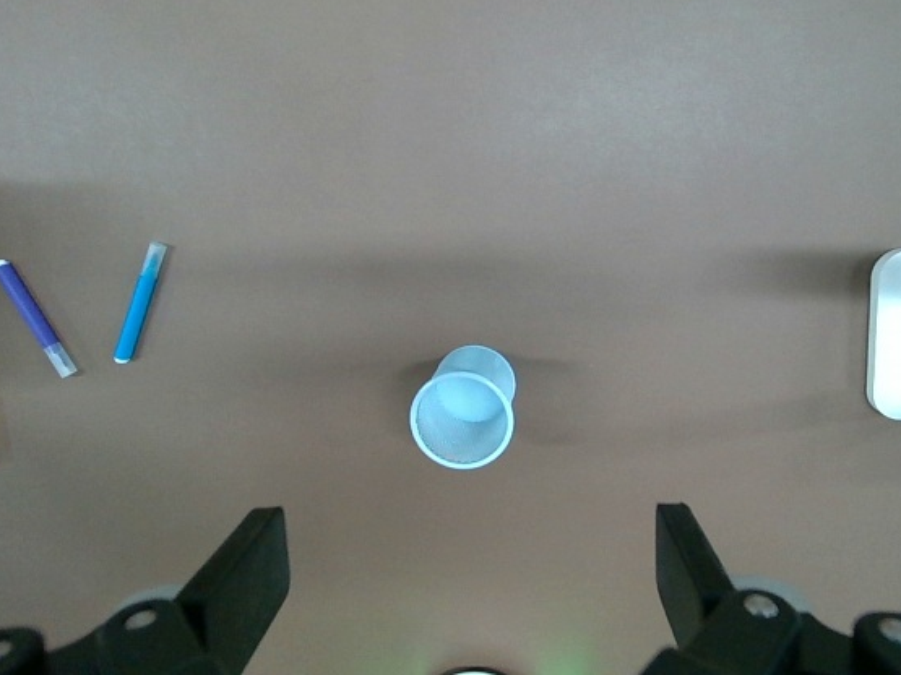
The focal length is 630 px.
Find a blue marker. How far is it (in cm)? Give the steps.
Pixel: (155, 260)
Opposite edges: (121, 362), (159, 243)
Size in pixels = √((159 − 121)² + (362 − 243)²) = 125 px
True size ≈ 13.1 cm
Depth = focal length × true size / size in pixels = 630 × 13.1 / 125 = 66.0 cm
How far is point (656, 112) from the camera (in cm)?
58.0
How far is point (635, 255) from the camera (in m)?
0.606
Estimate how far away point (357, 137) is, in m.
0.595
